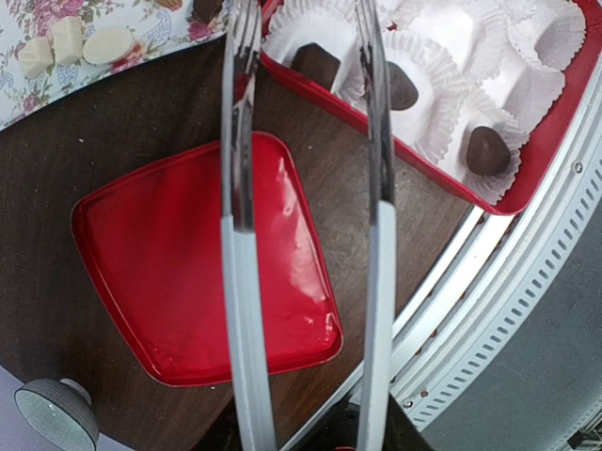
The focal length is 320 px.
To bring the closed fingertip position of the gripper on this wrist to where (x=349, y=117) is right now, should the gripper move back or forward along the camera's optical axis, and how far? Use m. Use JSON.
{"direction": "forward", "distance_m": 0.072}

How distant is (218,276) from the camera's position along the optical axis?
232 mm

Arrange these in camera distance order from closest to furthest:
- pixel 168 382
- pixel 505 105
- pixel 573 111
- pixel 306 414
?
pixel 573 111 → pixel 505 105 → pixel 168 382 → pixel 306 414

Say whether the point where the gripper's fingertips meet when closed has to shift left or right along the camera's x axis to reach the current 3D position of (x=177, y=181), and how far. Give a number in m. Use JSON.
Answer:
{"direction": "left", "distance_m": 0.093}

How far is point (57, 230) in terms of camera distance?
21.7 centimetres

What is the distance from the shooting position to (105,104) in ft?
0.613

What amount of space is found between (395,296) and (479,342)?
107 mm

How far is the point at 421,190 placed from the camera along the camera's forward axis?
0.703ft

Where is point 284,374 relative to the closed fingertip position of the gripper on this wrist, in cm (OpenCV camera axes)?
(-2.3, 7.2, 17.2)

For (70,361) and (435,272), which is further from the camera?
(70,361)

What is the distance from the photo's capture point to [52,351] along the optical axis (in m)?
0.262

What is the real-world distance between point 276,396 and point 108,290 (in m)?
0.181

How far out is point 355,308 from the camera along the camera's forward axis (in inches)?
9.59

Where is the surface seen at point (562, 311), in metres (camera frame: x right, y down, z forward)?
(0.264, 0.080, 0.252)

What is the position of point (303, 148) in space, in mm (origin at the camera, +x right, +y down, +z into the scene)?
(-4, -57, 204)

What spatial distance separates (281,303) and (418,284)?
10.8 cm

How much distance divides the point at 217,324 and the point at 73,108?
0.211 m

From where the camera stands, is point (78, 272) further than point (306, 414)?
No

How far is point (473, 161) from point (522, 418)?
14.18 inches

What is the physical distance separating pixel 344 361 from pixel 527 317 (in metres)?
0.183

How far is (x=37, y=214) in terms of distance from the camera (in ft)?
0.693

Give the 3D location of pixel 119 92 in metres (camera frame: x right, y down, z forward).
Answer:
(-0.136, -0.103, 0.185)

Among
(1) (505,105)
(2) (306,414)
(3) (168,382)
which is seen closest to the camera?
(1) (505,105)

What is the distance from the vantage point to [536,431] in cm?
32.6

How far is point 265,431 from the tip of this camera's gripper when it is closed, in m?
0.036

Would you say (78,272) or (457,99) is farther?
(78,272)

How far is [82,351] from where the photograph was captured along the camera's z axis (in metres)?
0.260
